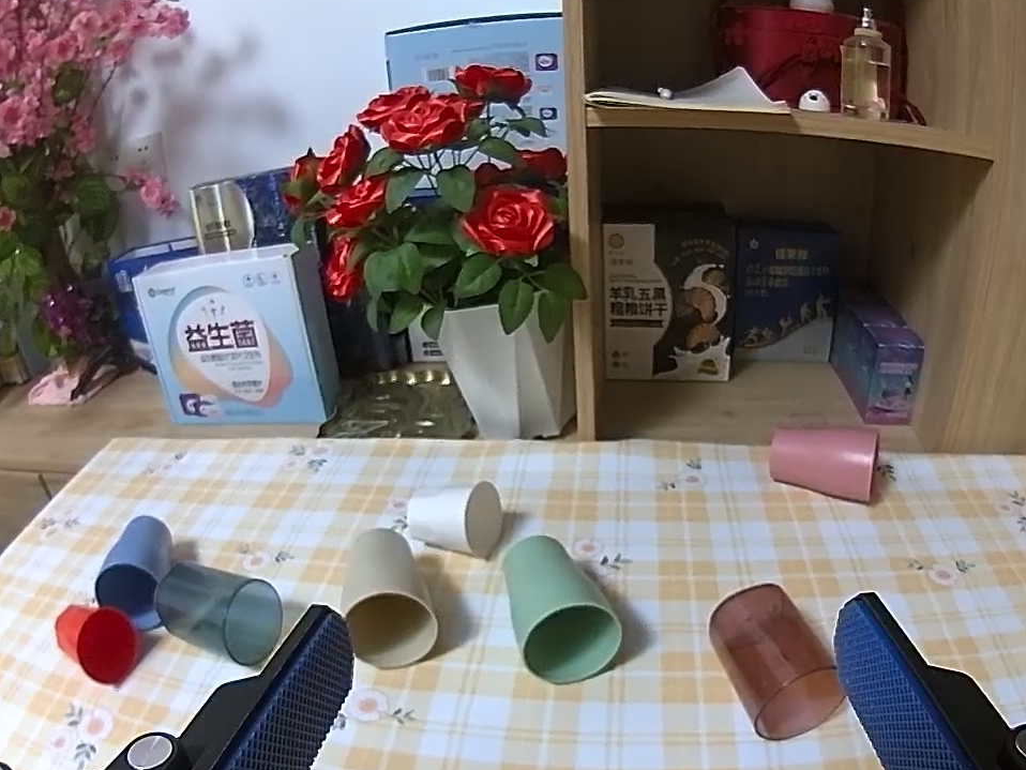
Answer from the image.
Prompt: Tapping the blue cup near x=125, y=586 on its left side as the camera sees it: will that move the blue cup near x=125, y=586 away from the translucent brown cup near x=780, y=667?
[1] yes [2] no
Response: [2]

Prompt: To push the blue cup near x=125, y=586 off the nearer of the photo's left and right edges, which side of it do I poke, left or right?
[1] left [2] right
Response: [2]

Prompt: If the image is covered over from the bottom upward, is the pink cup near x=821, y=459 hidden before the translucent brown cup near x=780, y=667?
[1] yes [2] no
Response: [2]

Prompt: If the robot must leave behind whichever item appears nearer the bottom of the photo, which of the pink cup near x=821, y=459 or the blue cup near x=125, y=586 does it take?
[1] the pink cup [2] the blue cup
Response: [1]

Prompt: To get the pink cup near x=821, y=459 out of the picture by the shortest sideways route, do I slide it left or right?
[1] right [2] left
Response: [1]

Prompt: Suppose a depth sensor's output is colored so far things are bright and near things are dark. Which of the pink cup near x=821, y=459 or the translucent brown cup near x=780, y=667 shows up darker?
[1] the pink cup [2] the translucent brown cup
Response: [2]

